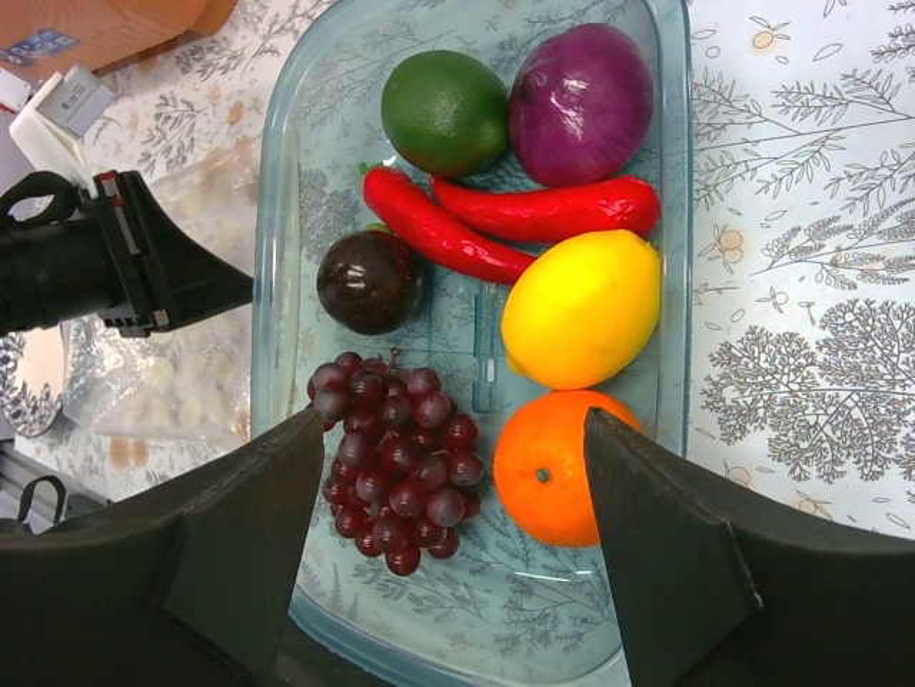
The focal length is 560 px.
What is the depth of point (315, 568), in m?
0.42
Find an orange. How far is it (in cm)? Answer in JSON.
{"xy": [538, 461], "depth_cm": 24.9}
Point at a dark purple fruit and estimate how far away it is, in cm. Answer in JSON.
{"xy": [369, 272], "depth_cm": 32.1}
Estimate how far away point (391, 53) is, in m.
0.39
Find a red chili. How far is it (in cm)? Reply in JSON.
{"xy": [395, 199], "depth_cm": 33.4}
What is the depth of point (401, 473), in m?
0.31
